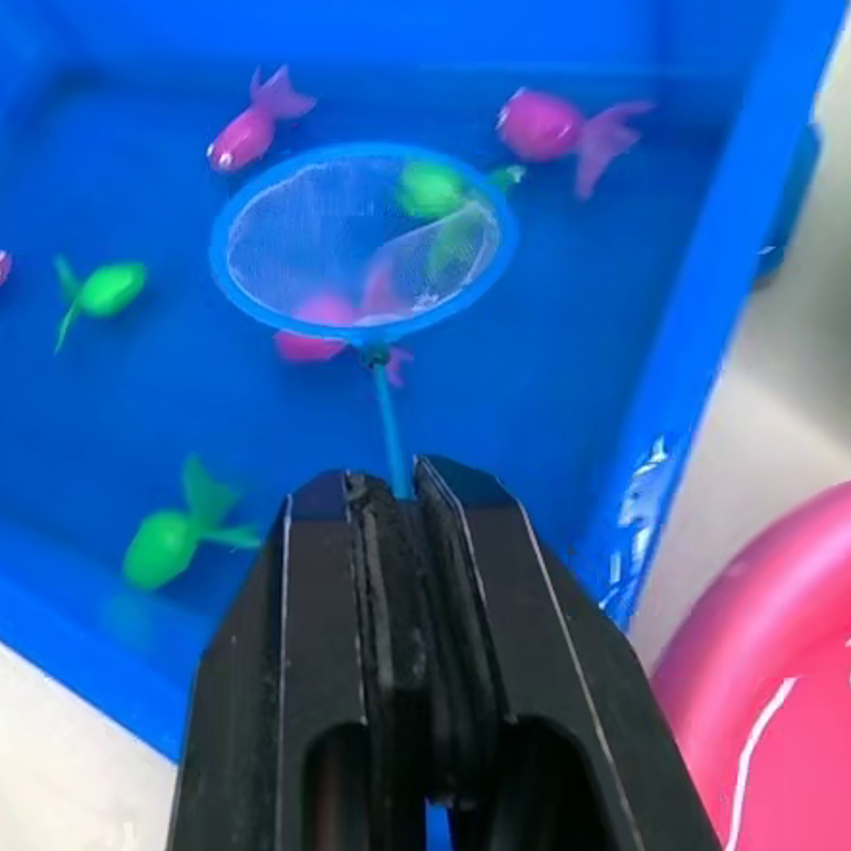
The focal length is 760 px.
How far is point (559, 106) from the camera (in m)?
0.202
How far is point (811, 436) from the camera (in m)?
0.176
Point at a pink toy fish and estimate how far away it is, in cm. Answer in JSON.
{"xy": [243, 143], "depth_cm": 23.8}
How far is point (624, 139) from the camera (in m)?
0.197
